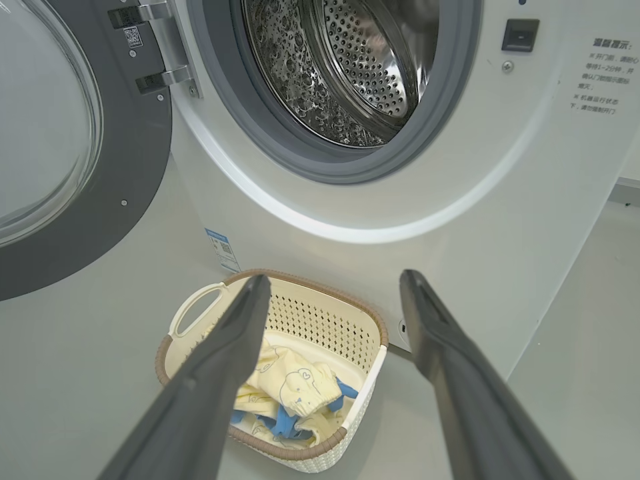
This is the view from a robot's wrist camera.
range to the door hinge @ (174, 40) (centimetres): 40.9
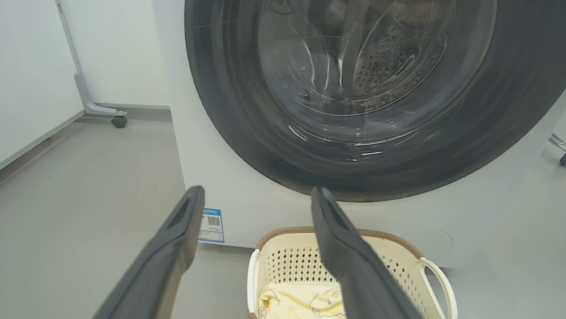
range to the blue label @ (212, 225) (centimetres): 58.3
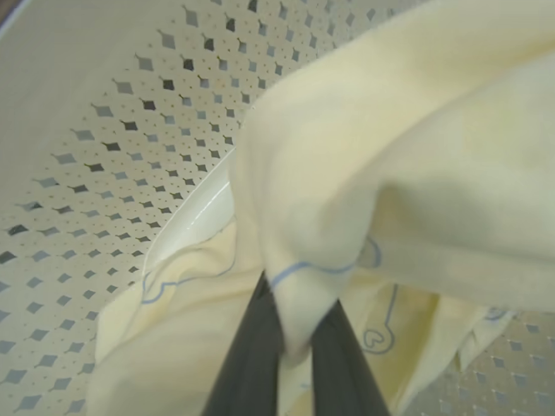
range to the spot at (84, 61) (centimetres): 10.5
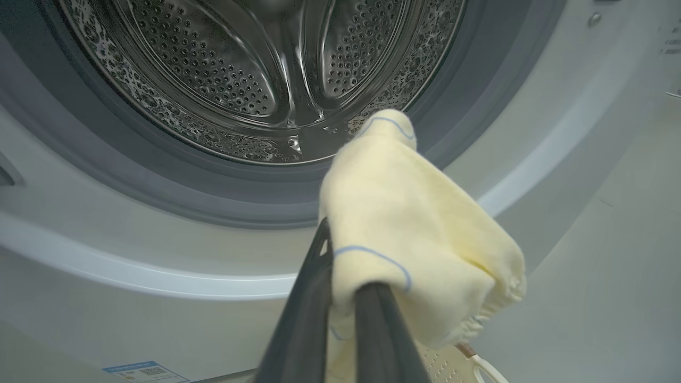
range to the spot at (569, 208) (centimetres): 26.3
